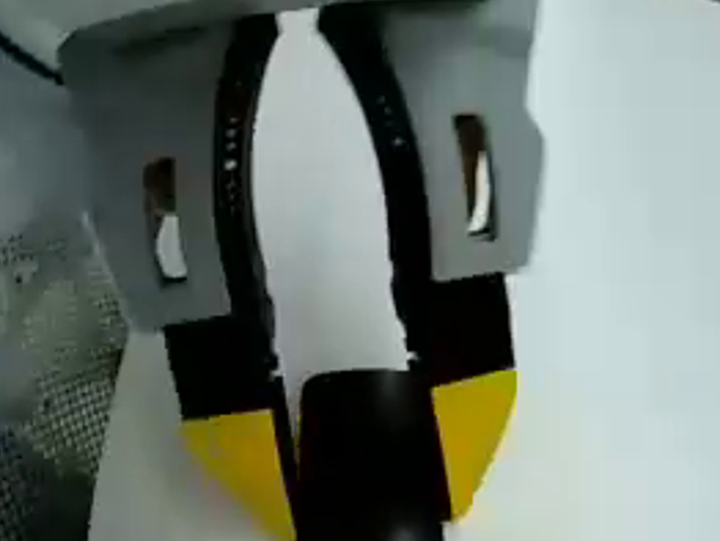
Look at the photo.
Looking at pixel (704, 204) and pixel (691, 297), what sits nearer the lens is pixel (691, 297).
Of pixel (127, 149) and pixel (691, 424), the one in front from the camera's view is pixel (127, 149).
Pixel (375, 218) lies at roughly 246 mm from the camera.
Judging by eye, pixel (190, 160) is 114 mm from the camera.
As the crow flies, pixel (375, 218) to pixel (691, 297) is 135 mm.
Looking through the camera, pixel (669, 314) is about 205 mm away.
